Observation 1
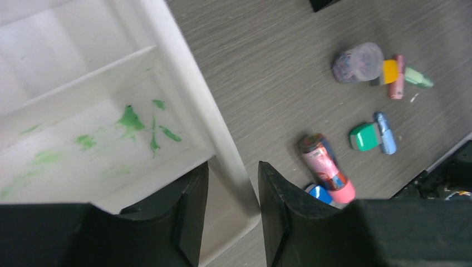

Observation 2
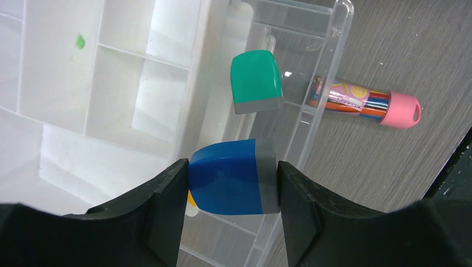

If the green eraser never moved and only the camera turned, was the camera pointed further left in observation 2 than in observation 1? no
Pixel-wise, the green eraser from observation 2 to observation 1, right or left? right
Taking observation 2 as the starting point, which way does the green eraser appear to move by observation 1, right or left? right
